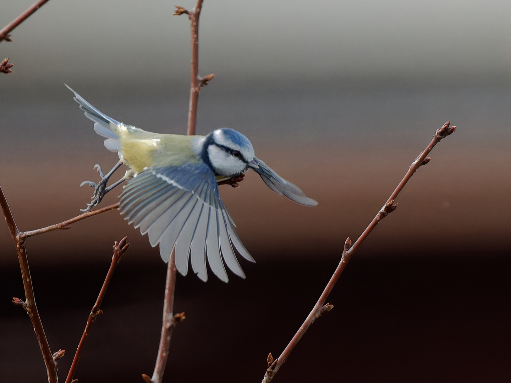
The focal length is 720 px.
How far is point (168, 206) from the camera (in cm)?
49.0
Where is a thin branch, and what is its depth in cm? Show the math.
Pixel: (68, 221)
Edge pixels: (21, 237), (118, 205)
Span in the image = sqrt((118 - 21)^2 + (237 - 205)^2) = 102 px
Actual span: about 5.7 cm
Depth = focal length * actual span / span in the image = 720 * 5.7 / 102 = 40.2 cm
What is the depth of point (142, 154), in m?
0.54
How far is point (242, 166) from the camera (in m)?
0.52
